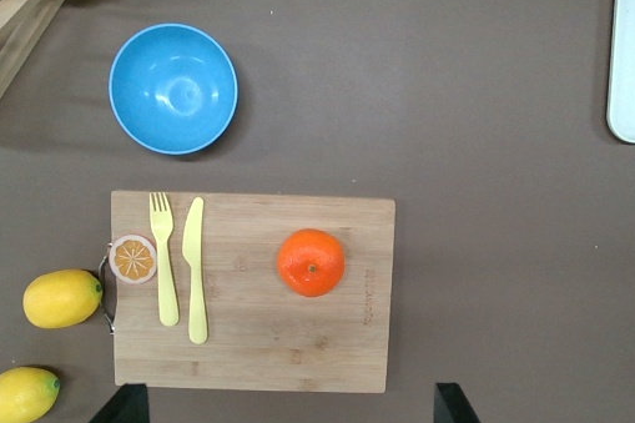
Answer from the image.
### Given the gripper's current pointing direction, how far ahead of the fingertips is the orange at pixel [312, 255]? Give it in cm.
34.8 centimeters

### Sighting down the gripper, is the orange at pixel [312, 255] within 2.7 centimeters of that line? (yes/no)
yes

